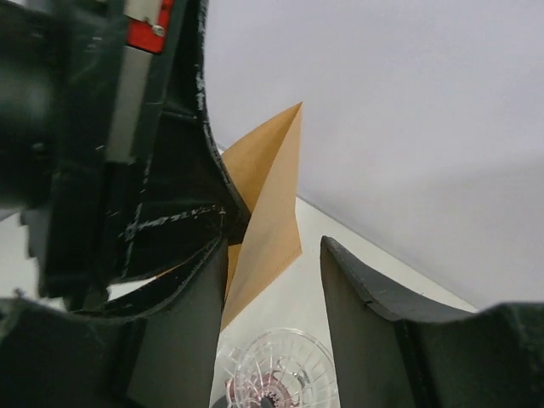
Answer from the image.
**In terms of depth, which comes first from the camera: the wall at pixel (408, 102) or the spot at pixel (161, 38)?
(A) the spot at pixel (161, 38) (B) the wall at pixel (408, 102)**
A

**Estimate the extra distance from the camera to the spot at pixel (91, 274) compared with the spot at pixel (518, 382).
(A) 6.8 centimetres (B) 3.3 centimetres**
A

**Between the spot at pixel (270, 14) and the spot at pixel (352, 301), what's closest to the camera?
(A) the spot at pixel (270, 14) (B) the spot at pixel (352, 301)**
B

